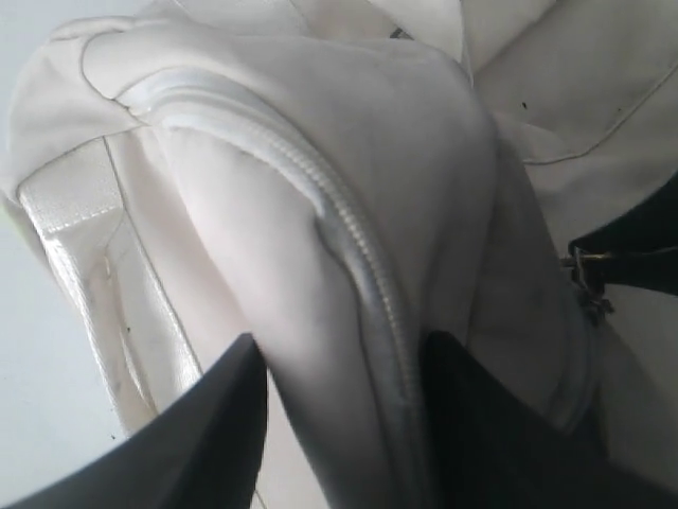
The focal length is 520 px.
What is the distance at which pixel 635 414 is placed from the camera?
25.0 cm

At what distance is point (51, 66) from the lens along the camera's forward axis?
0.752 feet

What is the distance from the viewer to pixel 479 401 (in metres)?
0.086

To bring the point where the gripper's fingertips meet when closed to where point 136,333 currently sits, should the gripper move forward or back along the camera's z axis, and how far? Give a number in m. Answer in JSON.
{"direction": "forward", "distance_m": 0.117}

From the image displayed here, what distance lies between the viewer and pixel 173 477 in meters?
0.065

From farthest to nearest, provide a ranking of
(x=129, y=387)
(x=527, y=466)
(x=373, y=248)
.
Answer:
1. (x=129, y=387)
2. (x=373, y=248)
3. (x=527, y=466)

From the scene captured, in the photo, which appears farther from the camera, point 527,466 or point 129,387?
point 129,387

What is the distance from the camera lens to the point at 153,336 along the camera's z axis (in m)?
0.236

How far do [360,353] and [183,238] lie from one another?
0.153 metres

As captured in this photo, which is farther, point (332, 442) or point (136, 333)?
point (136, 333)

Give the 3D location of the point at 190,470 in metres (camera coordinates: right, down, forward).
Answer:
(-0.019, 0.030, 0.067)

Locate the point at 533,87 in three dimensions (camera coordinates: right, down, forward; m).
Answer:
(0.103, -0.075, 0.276)

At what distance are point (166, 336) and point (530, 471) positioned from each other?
19.7 cm

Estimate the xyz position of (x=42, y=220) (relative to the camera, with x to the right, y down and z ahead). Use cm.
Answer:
(-12.7, -0.5, 22.7)

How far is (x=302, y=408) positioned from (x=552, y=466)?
50mm

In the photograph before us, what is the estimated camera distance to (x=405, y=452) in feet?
0.325

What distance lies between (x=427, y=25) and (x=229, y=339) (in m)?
0.183

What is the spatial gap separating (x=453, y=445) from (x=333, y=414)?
2.3 centimetres

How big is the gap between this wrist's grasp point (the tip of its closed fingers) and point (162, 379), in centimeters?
14.5

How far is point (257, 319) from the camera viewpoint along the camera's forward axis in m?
0.109

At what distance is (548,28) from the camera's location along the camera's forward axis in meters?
0.271

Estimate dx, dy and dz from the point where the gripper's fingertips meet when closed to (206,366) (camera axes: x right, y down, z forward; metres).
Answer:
(-0.060, 0.028, 0.114)

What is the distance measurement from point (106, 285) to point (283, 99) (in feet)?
0.517

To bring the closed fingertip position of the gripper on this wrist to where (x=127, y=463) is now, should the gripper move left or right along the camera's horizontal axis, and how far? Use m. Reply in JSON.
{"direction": "left", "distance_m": 0.029}

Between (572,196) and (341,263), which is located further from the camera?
(572,196)

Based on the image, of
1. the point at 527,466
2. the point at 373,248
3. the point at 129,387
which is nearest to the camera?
the point at 527,466

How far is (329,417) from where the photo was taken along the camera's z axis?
10.0 cm
